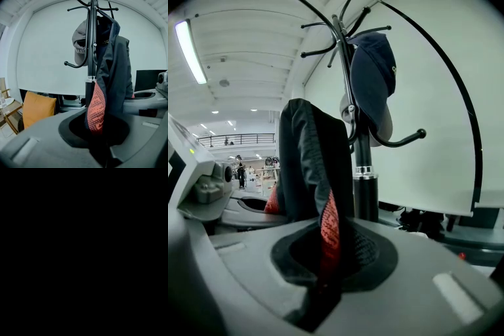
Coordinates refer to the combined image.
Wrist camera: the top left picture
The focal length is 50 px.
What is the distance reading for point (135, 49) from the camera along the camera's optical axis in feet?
1.47

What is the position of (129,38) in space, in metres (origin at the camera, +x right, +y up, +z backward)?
(0.599, 0.626, -0.426)

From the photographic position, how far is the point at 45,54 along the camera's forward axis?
1.916 ft

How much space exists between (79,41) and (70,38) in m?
0.49

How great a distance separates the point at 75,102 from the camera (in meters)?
1.10

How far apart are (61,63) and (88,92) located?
53.7cm

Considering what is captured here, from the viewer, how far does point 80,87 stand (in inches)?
23.98

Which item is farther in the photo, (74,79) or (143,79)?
(74,79)

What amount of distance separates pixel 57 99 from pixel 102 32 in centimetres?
97.4

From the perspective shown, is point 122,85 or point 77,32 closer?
point 122,85

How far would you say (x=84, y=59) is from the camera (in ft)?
0.65

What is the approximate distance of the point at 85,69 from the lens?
22.33 inches

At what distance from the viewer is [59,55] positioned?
1.864 ft

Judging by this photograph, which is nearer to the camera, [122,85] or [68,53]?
[122,85]

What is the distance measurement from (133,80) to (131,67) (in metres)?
0.19

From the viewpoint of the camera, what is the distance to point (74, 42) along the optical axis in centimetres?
20.9

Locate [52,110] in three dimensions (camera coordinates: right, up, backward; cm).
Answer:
(-27.0, -22.1, -41.1)

